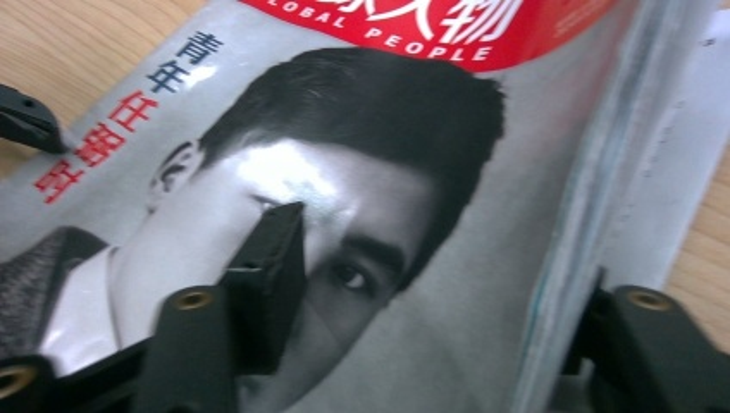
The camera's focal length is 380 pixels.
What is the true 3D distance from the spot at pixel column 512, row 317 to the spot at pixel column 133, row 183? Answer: 0.134 m
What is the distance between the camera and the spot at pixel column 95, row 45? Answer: 0.190 m
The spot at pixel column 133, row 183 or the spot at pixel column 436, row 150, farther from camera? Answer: The spot at pixel column 133, row 183
